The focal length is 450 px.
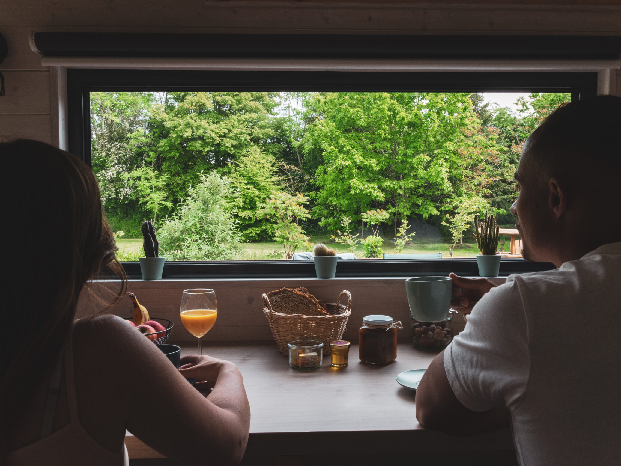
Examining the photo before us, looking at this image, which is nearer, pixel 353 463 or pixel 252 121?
pixel 353 463

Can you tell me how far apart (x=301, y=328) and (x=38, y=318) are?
3.01ft

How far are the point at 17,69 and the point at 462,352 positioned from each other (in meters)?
1.85

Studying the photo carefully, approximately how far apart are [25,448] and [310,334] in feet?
3.08

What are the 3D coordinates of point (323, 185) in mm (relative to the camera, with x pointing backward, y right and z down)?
(-1957, 58, -204)

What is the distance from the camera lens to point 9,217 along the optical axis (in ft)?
2.21

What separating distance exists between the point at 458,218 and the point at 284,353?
0.97m

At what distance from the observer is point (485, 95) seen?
1939 mm

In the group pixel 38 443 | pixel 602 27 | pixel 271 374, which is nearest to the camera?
pixel 38 443

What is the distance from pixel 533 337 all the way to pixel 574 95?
165 centimetres

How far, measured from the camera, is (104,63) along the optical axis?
1682mm

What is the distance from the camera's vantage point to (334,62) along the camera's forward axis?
1704 mm

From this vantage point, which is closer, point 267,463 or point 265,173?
point 267,463

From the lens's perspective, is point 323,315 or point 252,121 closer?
point 323,315

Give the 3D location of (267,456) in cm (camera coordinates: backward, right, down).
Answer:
(-146, -14, 72)

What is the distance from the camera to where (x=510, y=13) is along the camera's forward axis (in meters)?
1.74

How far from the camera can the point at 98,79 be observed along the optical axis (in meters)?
1.87

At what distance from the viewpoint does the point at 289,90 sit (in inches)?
74.7

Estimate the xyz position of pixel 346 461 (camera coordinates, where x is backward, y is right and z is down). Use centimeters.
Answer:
(-155, 12, 78)

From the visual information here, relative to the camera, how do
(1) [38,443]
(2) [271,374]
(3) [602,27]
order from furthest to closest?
(3) [602,27] > (2) [271,374] > (1) [38,443]

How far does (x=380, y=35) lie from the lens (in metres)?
1.71

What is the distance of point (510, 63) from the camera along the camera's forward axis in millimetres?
1709

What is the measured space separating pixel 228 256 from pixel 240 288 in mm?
259
